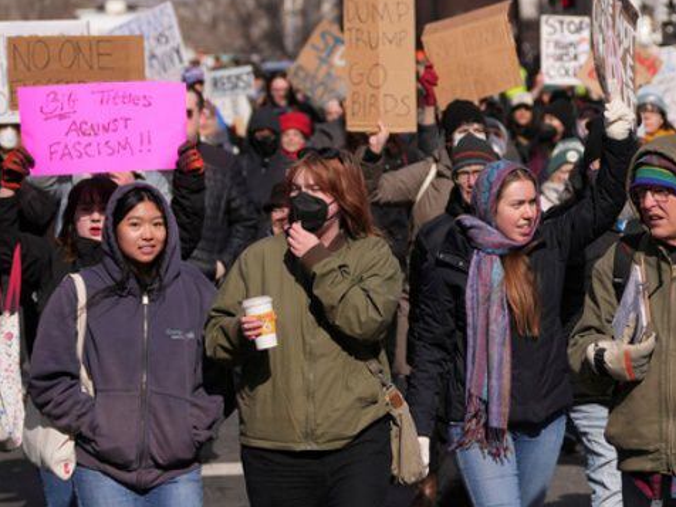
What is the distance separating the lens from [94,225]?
8.81 m

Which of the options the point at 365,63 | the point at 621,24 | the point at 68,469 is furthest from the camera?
the point at 365,63

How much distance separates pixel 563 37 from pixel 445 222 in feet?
51.9

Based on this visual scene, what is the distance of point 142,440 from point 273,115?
982cm

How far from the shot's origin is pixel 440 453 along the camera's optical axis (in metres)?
11.3

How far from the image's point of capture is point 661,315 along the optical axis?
23.1 feet

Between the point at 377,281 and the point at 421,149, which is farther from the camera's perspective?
the point at 421,149

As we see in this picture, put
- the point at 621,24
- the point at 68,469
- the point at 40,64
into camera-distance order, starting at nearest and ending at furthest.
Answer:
the point at 68,469 → the point at 621,24 → the point at 40,64

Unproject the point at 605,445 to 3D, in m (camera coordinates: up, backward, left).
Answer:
(-0.71, -9.14, -0.99)

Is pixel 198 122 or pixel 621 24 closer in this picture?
pixel 621 24

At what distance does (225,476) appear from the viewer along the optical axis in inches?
526

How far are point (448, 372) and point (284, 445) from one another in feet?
3.22

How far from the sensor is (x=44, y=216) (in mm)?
9795

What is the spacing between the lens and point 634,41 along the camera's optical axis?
30.9 feet

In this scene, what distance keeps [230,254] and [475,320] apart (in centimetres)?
470

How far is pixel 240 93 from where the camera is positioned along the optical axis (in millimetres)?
30993

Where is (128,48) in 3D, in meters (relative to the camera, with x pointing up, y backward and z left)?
(0.89, -10.81, 0.91)

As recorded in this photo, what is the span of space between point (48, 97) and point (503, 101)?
13541mm

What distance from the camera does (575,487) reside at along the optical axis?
12685 millimetres

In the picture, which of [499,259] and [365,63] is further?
[365,63]

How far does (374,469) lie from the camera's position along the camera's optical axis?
299 inches

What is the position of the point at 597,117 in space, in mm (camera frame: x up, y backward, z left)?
(488, -8838, -928)

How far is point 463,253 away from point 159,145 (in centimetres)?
161
